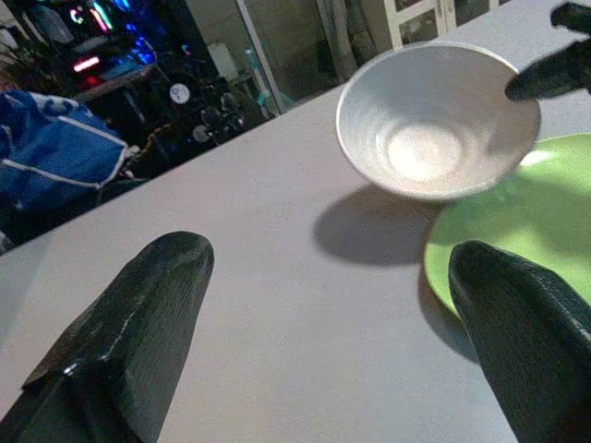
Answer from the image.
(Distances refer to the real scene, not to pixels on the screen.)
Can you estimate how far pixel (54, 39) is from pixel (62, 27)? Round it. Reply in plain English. Looks like 4cm.
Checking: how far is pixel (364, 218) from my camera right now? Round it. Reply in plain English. I'd say 36cm.
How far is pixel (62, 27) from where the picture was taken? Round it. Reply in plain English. 106cm or so.
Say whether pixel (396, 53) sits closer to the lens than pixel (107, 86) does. Yes
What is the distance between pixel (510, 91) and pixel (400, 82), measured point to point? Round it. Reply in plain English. It's about 10cm.
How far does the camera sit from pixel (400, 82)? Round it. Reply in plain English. Roughly 35cm from the viewpoint.
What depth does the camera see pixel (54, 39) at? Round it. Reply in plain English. The camera is 106cm from pixel (54, 39).
